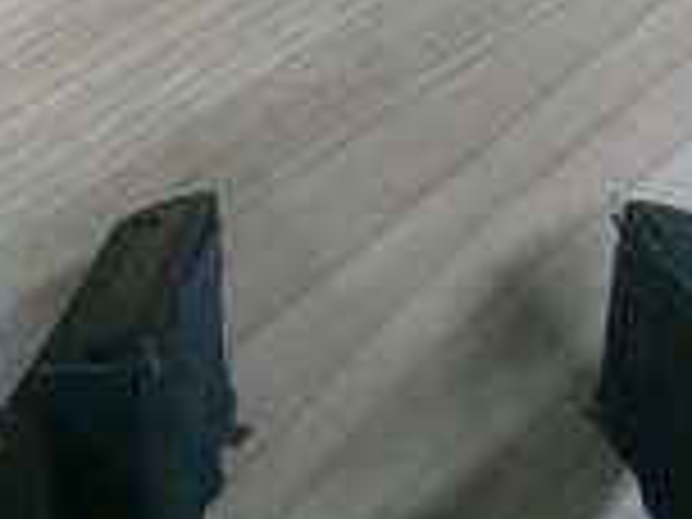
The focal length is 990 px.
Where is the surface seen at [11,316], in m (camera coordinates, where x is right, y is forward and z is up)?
(-0.039, 0.113, -0.007)

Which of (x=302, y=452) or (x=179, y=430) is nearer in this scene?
(x=179, y=430)

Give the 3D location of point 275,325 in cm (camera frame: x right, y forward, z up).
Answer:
(-0.8, 11.4, -0.8)

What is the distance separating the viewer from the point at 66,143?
12.1cm

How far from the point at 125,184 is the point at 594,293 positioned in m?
0.057

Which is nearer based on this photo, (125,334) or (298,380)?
(125,334)

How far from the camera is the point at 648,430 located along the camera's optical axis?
8.8 centimetres

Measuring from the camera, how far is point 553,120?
124 millimetres

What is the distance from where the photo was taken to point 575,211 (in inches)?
4.72

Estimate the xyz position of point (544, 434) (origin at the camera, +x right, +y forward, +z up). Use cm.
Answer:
(2.2, 11.0, -1.9)

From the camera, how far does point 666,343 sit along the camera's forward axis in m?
0.084

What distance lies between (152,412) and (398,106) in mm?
65

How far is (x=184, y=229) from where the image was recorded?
0.089 metres

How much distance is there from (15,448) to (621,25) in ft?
0.314

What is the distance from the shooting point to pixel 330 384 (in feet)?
0.366

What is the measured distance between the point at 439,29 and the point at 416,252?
0.031 metres

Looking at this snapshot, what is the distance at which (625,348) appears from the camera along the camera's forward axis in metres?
0.092

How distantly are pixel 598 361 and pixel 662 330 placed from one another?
0.099ft

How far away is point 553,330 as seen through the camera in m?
0.115

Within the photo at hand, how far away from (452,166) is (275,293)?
0.027 meters
